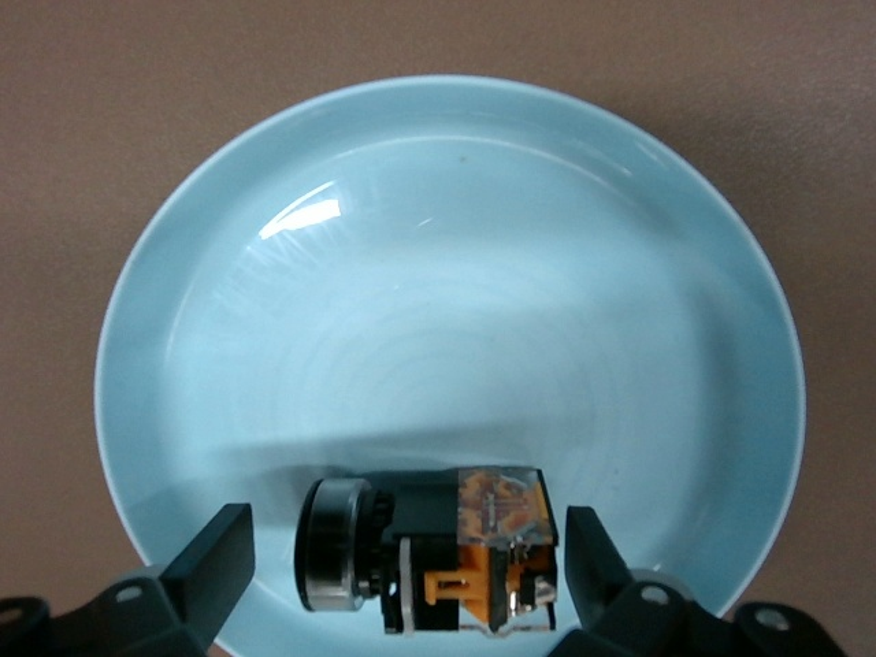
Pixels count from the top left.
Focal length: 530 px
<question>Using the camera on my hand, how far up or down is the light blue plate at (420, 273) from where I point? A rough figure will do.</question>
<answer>0.08m up</answer>
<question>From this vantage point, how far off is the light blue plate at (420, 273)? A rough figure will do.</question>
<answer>approx. 0.14m</answer>
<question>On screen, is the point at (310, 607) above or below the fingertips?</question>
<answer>below</answer>
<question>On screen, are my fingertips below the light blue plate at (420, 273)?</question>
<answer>yes</answer>
